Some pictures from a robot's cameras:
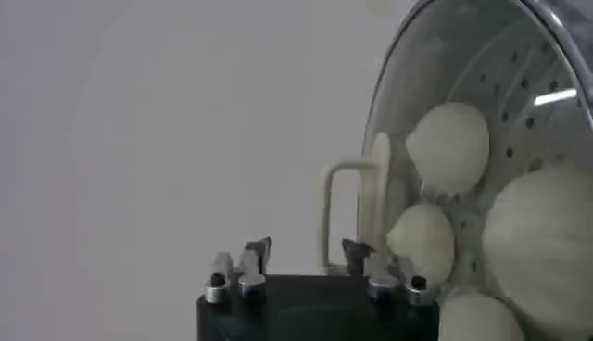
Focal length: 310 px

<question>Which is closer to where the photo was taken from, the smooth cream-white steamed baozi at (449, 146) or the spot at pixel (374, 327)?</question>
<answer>spot at pixel (374, 327)</answer>
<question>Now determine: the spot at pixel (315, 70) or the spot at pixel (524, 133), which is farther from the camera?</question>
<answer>spot at pixel (315, 70)</answer>
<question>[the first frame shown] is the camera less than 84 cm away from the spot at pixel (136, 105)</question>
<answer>Yes.</answer>
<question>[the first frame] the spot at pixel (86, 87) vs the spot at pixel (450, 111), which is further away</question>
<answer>spot at pixel (86, 87)</answer>
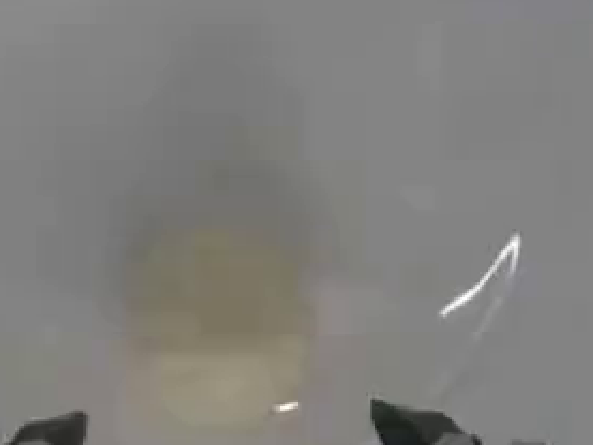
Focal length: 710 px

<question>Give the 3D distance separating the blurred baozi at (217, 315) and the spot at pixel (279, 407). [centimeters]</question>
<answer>5.2</answer>
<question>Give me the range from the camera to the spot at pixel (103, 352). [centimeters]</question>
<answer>28.0</answer>
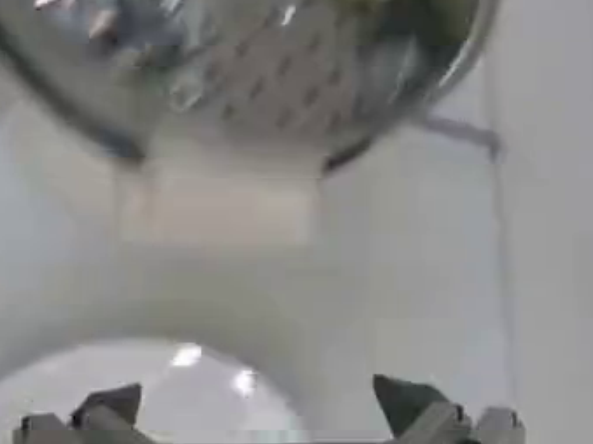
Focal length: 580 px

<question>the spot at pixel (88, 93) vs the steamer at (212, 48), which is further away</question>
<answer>steamer at (212, 48)</answer>
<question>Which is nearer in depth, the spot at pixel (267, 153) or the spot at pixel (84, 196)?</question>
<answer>spot at pixel (267, 153)</answer>
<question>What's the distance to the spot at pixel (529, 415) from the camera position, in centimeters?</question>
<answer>53.9</answer>
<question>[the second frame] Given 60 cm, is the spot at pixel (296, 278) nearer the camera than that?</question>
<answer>Yes.</answer>
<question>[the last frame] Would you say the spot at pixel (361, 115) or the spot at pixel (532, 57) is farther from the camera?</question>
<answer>spot at pixel (532, 57)</answer>
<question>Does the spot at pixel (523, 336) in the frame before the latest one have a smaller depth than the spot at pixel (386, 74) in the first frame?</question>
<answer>No.</answer>
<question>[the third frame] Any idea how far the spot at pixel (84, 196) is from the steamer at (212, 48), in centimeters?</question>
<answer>16.8</answer>
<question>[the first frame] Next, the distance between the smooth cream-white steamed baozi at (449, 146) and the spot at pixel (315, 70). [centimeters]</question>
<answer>35.7</answer>
